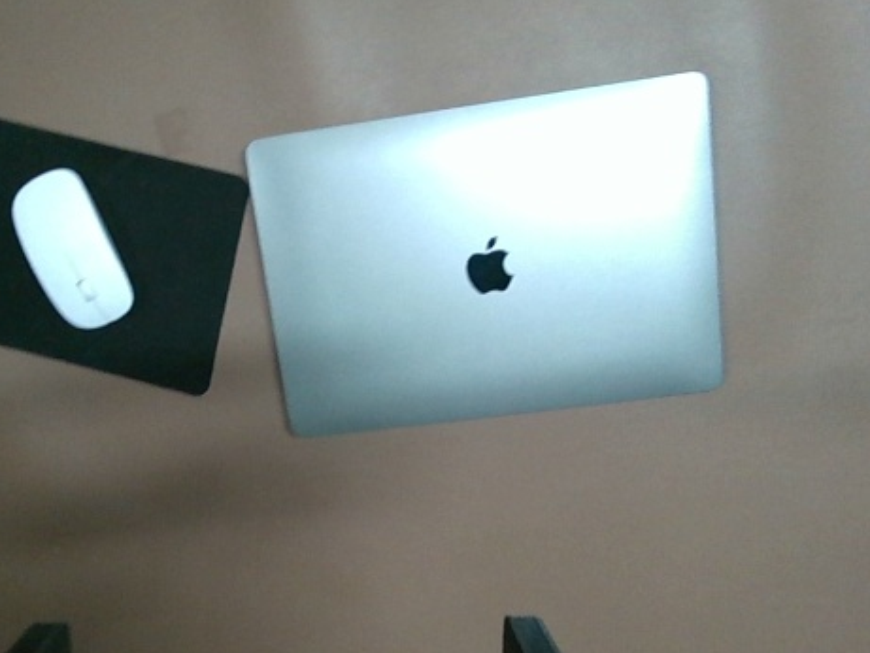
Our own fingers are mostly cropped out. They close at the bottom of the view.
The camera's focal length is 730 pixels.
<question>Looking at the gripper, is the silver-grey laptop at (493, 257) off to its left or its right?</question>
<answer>Right.</answer>
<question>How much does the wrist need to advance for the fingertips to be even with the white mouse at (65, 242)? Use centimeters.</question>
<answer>About 34.9 centimeters, forward only.</answer>
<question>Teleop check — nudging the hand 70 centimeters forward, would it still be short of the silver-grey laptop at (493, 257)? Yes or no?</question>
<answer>No</answer>
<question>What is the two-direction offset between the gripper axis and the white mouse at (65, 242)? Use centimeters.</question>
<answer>Go 17.8 centimeters left and 11.2 centimeters up.</answer>
